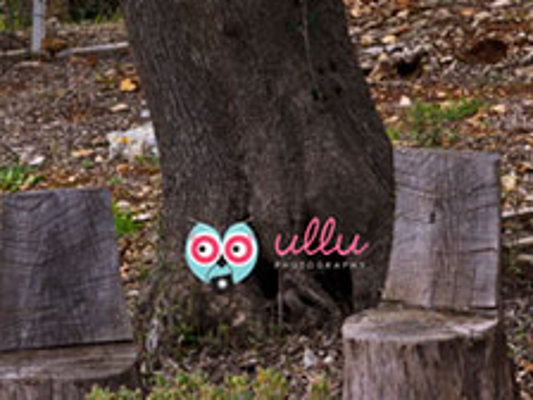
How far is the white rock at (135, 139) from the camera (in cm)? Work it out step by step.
Edges: (108, 148), (156, 139)
Physical size: about 27.3 cm
Apparent size = sqrt((156 - 108)^2 + (148 - 139)^2) = 49 px
Focal length: about 1440 px
Depth = focal length * physical size / apparent size = 1440 * 27.3 / 49 = 802.3 cm
